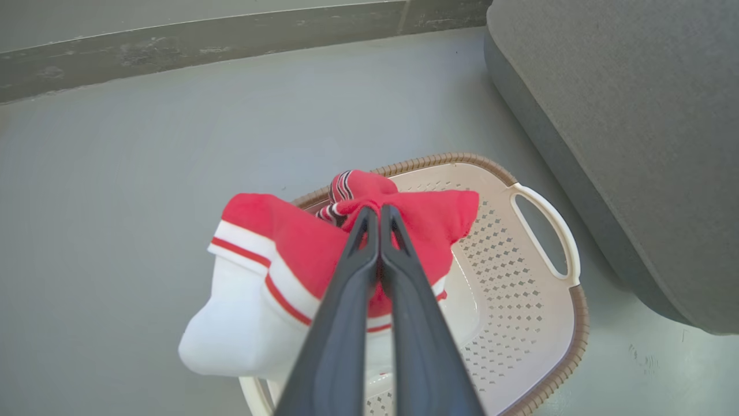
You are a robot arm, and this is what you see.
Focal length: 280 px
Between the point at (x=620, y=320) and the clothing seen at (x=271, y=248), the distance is 0.529 m.
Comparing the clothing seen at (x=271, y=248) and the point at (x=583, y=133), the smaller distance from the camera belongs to the clothing seen at (x=271, y=248).
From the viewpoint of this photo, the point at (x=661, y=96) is 0.263 m away.
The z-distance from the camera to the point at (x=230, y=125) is 0.410 m.
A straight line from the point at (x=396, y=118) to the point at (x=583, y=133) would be 0.259 m long.
